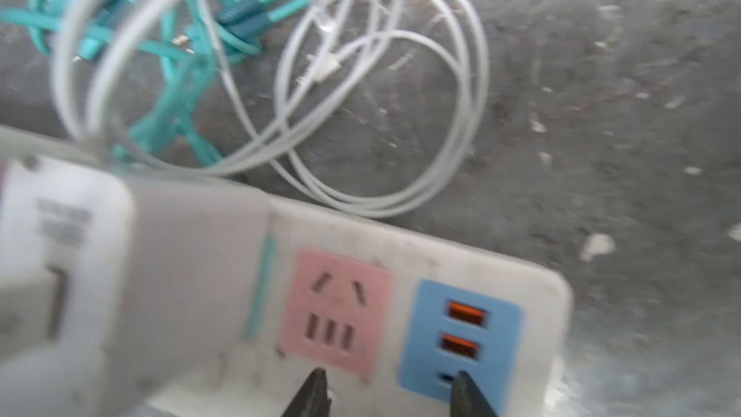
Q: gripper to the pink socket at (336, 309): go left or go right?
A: left
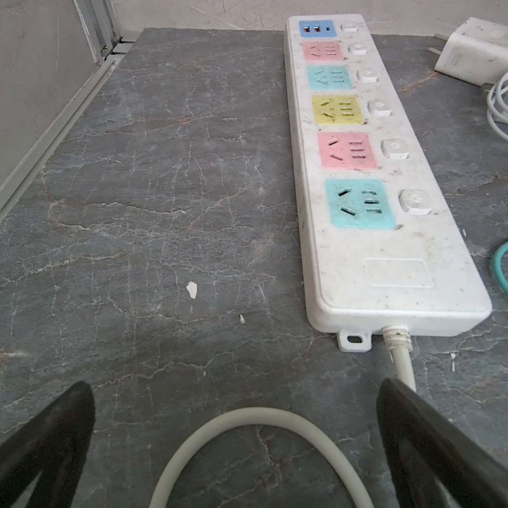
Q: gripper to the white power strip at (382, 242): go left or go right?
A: right
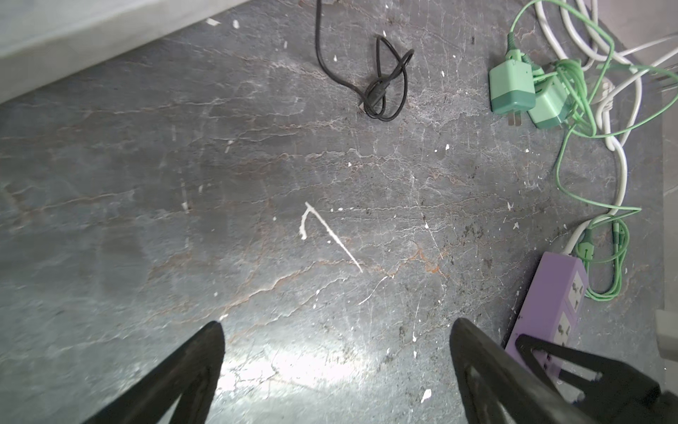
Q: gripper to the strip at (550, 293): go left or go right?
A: right
